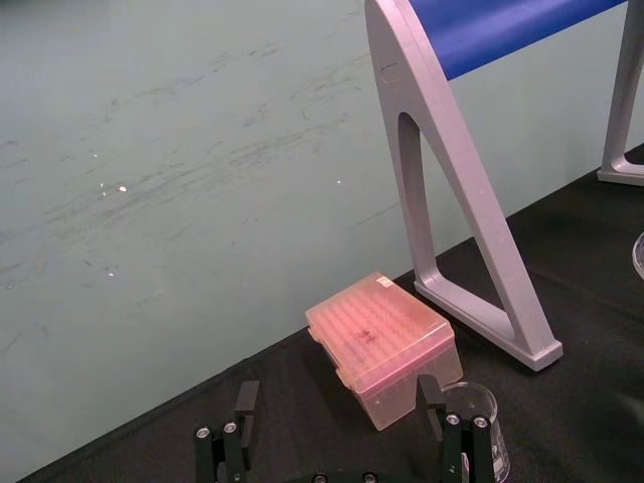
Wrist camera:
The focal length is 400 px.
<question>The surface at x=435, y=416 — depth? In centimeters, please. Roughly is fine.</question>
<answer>16</answer>
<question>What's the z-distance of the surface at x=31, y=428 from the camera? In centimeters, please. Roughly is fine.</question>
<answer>69</answer>
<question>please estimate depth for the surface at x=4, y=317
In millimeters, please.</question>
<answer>622</answer>
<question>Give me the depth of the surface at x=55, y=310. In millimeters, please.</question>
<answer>640</answer>
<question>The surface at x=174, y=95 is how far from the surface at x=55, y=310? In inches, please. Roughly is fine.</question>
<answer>16</answer>
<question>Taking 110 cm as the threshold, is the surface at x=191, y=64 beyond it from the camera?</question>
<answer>No</answer>
